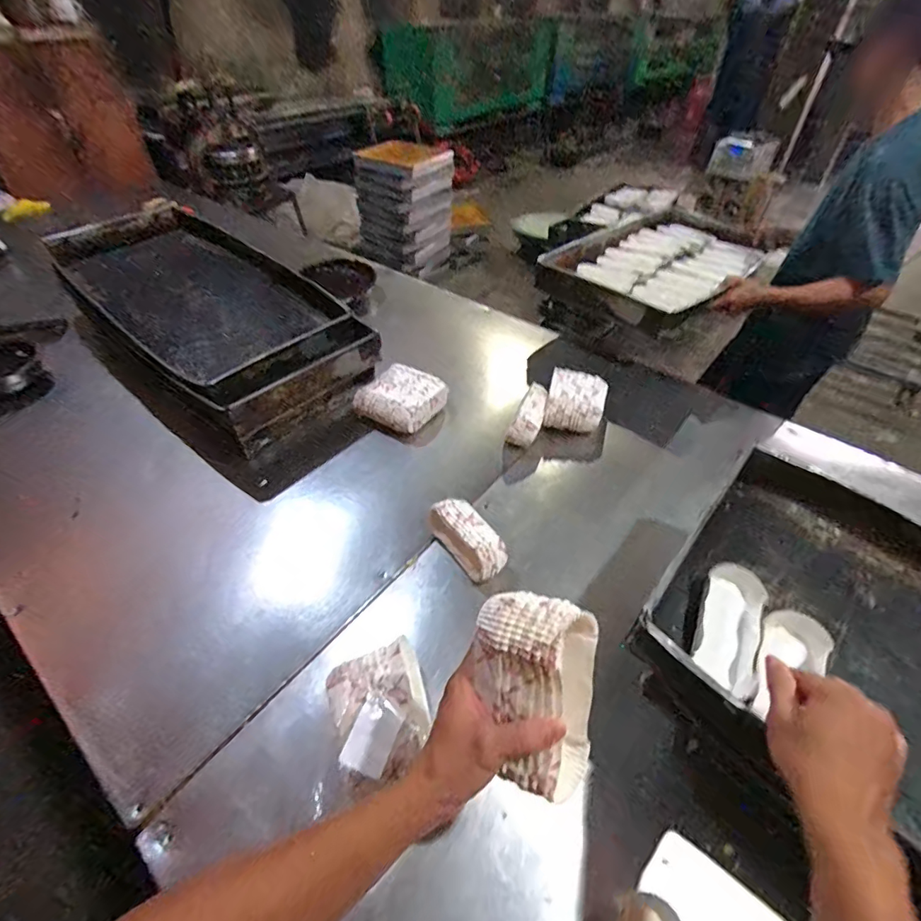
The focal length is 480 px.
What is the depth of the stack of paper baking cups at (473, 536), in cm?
76.4
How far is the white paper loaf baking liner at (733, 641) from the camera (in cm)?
53.4
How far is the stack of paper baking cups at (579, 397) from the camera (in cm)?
100.7
